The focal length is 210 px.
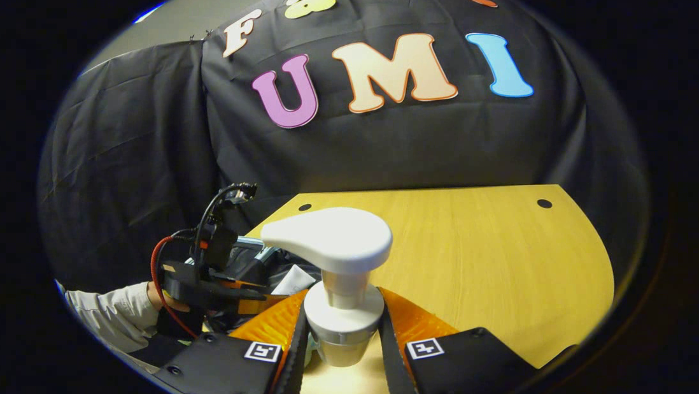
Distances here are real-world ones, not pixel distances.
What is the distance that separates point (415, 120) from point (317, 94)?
1.196ft

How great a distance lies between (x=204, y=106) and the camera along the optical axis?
0.769 m

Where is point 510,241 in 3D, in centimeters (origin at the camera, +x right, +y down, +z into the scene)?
(40.0, 11.9, 37.3)

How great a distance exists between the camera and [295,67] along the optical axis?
606mm

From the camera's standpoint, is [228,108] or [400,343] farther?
[228,108]

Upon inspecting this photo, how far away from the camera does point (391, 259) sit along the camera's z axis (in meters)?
0.442

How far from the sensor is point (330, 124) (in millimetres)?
704

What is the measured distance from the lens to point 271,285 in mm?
408

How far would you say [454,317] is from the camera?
257 millimetres

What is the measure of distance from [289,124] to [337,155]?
0.815 feet

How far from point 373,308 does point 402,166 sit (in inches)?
26.26

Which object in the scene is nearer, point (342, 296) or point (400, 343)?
point (400, 343)

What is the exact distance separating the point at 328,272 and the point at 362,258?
0.071 ft

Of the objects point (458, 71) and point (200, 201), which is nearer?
point (458, 71)

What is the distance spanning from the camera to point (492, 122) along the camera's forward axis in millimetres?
528

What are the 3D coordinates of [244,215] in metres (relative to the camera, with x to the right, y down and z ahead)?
(-0.602, 0.115, 1.049)

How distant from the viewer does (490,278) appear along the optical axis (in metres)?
0.306

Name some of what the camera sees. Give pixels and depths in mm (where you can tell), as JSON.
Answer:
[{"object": "white pump bottle", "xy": [342, 274], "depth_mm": 77}, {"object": "light sleeve", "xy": [109, 315]}]
